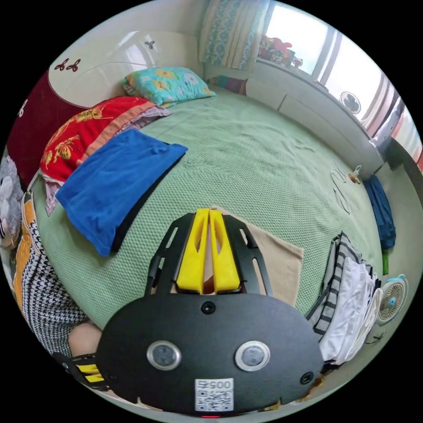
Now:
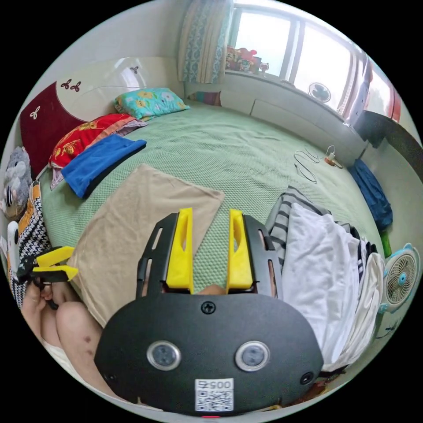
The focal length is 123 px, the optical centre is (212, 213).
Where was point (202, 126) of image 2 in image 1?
[244, 126]
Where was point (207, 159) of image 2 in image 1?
[275, 192]
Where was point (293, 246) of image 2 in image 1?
[342, 296]
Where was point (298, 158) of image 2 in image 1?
[334, 179]
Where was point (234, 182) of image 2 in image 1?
[304, 228]
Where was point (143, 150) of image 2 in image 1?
[184, 162]
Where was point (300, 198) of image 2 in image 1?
[349, 247]
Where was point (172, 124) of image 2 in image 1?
[205, 117]
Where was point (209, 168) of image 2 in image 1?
[281, 207]
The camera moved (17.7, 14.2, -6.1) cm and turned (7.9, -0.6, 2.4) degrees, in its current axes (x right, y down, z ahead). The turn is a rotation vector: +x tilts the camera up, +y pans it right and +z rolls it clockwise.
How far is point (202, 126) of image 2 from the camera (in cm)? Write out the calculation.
Same point in image 1: (244, 126)
Lens distortion: too large to triangulate
Depth ≈ 53.7 cm
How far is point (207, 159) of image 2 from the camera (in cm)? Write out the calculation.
Same point in image 1: (275, 192)
Lens distortion: too large to triangulate
Depth ≈ 35.0 cm
